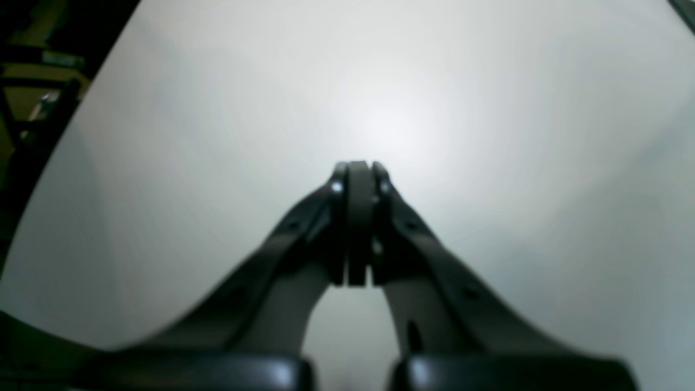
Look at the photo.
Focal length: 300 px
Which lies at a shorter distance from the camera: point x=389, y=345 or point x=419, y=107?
Point x=389, y=345.

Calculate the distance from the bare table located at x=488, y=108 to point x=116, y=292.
13.4 inches.

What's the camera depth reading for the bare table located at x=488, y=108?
9.6 inches.

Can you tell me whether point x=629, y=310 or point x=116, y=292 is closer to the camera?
Point x=629, y=310.

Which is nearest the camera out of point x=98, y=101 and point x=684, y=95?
Point x=684, y=95.

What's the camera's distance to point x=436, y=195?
8.7 inches.

